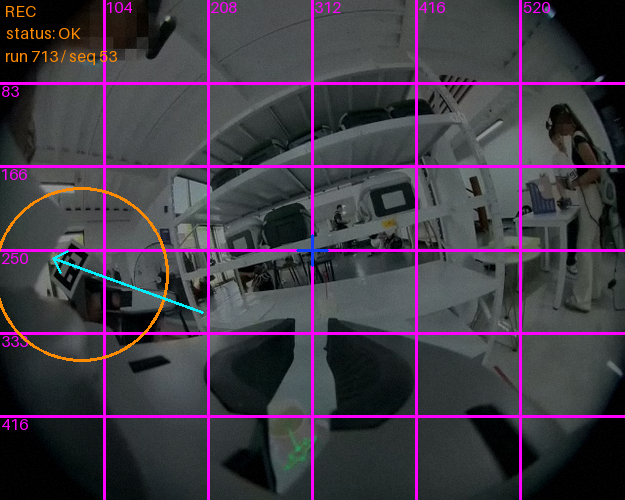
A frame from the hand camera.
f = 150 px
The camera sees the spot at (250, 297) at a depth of 1264 mm.
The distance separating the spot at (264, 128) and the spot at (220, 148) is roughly 372 mm.
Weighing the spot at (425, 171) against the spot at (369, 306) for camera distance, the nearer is the spot at (369, 306).
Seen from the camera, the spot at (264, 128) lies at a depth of 844 mm.
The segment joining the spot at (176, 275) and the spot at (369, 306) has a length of 4398 mm.
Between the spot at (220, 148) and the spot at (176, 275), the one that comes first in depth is the spot at (220, 148).
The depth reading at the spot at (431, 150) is 803 mm.
